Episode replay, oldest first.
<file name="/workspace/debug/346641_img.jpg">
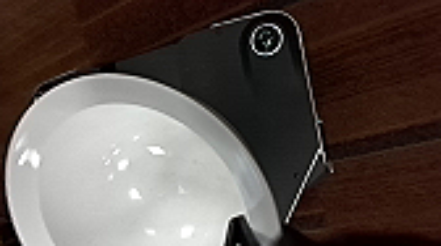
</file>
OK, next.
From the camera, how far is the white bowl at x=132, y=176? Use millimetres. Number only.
160
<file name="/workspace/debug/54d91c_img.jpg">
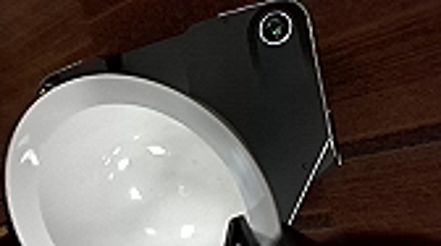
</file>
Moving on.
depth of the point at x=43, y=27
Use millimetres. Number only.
859
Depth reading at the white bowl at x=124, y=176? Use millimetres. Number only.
161
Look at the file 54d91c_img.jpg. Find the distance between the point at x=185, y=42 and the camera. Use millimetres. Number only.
445
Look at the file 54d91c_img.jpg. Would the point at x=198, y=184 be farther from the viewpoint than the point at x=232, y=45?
No.
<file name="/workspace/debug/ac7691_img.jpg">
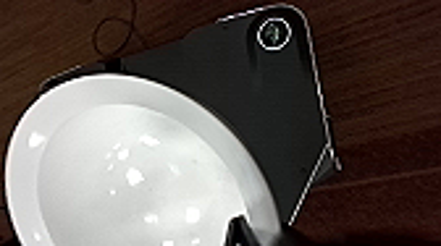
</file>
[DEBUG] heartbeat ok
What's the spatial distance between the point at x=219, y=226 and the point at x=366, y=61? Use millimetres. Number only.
579
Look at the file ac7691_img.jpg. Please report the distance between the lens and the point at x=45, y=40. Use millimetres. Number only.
830
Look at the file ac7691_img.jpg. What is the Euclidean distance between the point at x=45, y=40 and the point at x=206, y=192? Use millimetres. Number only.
964
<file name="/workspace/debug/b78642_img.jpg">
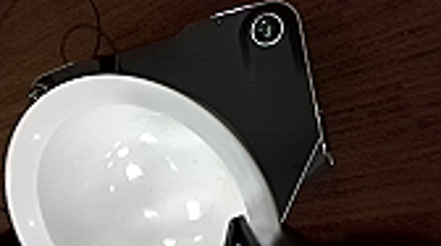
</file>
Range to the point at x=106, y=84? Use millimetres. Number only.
145
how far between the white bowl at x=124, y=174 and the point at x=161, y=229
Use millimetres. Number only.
45
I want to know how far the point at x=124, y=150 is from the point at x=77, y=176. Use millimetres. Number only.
35
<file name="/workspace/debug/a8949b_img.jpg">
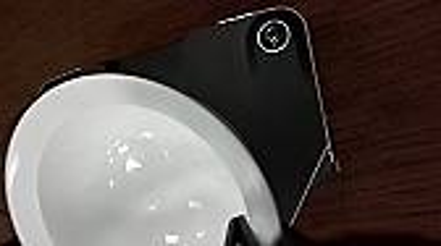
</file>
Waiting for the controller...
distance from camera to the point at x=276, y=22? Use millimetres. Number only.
384
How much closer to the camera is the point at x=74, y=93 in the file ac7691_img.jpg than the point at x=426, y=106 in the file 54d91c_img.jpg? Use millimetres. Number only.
399
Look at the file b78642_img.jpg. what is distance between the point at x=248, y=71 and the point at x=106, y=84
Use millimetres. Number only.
281
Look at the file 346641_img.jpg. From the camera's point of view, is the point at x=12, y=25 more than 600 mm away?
Yes.
